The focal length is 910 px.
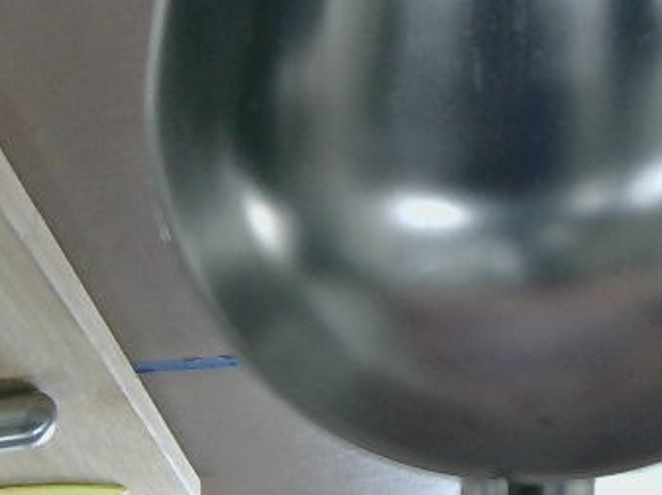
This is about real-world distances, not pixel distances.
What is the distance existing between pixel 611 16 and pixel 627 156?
0.059 feet

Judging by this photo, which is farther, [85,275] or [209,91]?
[85,275]

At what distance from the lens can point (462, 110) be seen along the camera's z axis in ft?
0.37

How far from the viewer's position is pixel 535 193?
0.370 ft

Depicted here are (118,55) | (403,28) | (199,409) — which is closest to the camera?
(403,28)

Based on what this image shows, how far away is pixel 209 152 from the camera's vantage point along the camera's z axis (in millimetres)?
122

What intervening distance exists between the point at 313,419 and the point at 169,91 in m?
0.05

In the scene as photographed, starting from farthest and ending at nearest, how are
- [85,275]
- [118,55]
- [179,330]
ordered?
[179,330] > [85,275] > [118,55]

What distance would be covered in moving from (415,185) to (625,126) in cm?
2.8

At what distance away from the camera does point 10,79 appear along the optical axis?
0.29 meters

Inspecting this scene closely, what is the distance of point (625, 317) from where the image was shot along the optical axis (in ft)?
0.38

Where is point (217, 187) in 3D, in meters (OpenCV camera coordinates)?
(-0.015, -0.008, 0.123)

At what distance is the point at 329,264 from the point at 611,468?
1.86 inches

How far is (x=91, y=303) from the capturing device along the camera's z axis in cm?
39.5

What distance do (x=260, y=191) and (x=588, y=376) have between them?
4.9 cm

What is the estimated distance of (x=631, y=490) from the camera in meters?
0.64

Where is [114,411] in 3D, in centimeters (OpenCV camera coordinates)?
(-9.9, 7.6, 44.5)

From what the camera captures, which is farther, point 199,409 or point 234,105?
point 199,409

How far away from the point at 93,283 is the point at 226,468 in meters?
0.20

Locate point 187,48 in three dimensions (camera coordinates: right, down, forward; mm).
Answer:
(-19, -27, 122)

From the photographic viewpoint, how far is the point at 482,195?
11.3cm

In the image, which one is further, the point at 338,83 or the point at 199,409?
the point at 199,409

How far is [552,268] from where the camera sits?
0.12 m
